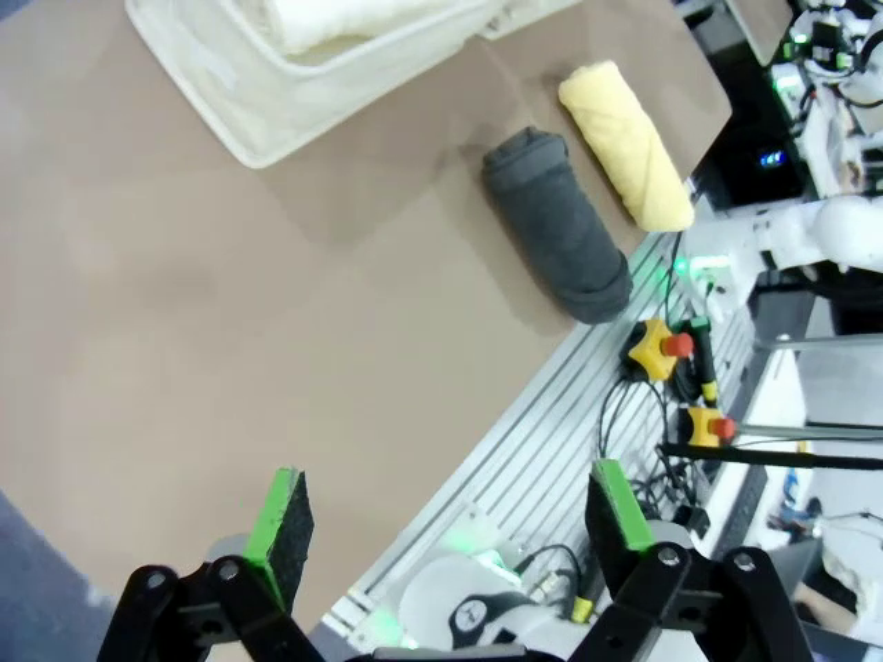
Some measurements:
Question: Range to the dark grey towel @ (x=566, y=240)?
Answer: Roughly 45.2 centimeters from the viewpoint.

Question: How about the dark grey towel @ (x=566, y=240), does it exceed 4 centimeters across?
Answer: Yes.

